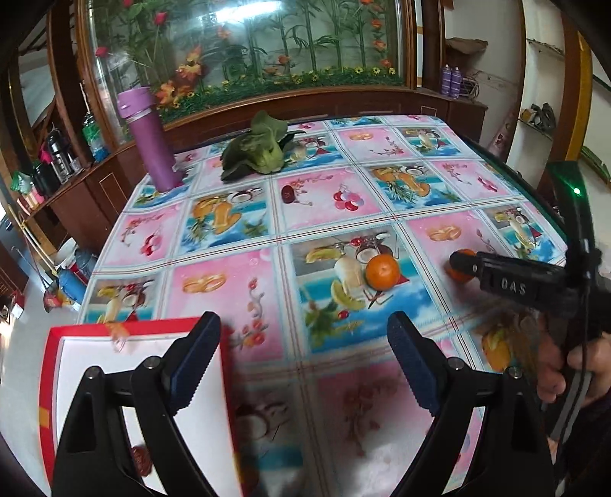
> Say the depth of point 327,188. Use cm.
Maybe 33.3 centimetres.
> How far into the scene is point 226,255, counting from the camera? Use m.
Its depth is about 0.262 metres.
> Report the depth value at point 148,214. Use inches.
The depth is 13.9 inches.
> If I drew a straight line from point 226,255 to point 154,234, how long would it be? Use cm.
roughly 15.2 centimetres
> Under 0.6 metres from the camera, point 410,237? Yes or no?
yes
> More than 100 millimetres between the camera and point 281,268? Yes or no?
yes
